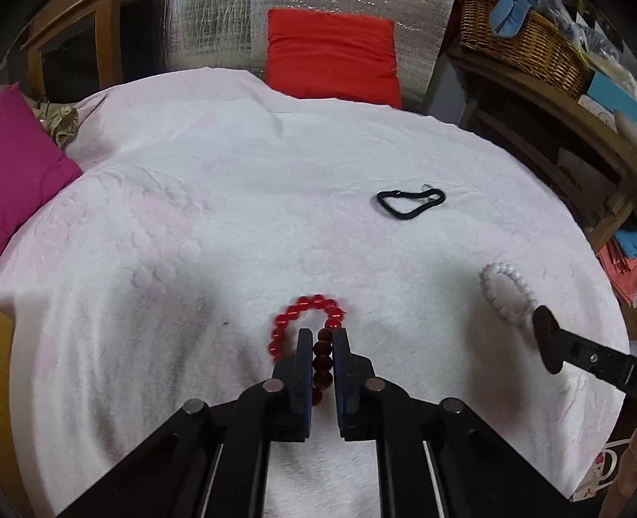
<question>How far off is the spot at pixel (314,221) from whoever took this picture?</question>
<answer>203 millimetres</answer>
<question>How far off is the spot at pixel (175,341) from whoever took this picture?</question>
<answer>133 millimetres</answer>
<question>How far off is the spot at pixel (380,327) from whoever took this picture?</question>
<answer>152 millimetres</answer>
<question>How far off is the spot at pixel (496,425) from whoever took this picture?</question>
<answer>109 millimetres</answer>
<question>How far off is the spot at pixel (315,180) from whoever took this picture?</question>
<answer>242 millimetres</answer>
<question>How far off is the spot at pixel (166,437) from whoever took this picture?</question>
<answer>47 millimetres</answer>
